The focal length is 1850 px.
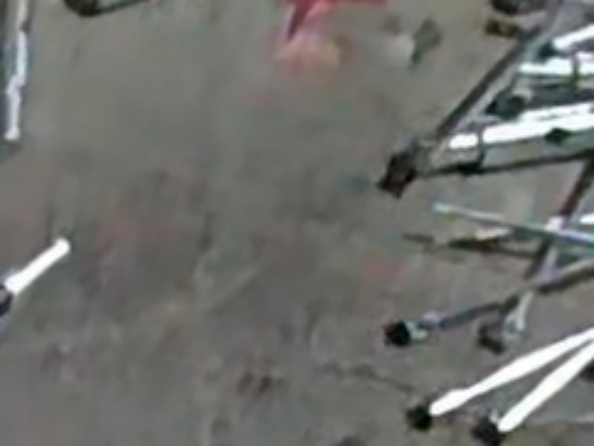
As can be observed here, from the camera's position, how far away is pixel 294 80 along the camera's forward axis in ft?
1.578

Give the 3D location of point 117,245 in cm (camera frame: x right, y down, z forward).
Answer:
(-4.2, 0.5, 43.5)

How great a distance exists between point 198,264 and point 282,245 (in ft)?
0.070

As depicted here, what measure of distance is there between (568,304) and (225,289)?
8.0 cm

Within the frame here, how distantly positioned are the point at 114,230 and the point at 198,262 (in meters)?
0.021

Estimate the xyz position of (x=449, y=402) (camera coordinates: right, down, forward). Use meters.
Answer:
(0.033, 0.039, 0.417)

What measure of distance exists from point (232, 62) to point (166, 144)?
0.035 m

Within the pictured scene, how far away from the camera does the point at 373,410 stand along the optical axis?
1.355ft

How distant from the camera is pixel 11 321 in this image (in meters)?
0.409

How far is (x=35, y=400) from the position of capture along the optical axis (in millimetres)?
399

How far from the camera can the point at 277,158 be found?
18.23 inches

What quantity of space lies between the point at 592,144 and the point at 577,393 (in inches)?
2.87

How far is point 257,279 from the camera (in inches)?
17.14

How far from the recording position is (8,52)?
45.5 cm

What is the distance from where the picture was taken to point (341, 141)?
1.540 feet

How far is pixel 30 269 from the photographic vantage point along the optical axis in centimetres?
41.3

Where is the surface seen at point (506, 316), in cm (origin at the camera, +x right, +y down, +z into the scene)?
(4.8, 2.1, 43.7)

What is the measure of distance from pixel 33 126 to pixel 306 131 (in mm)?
70
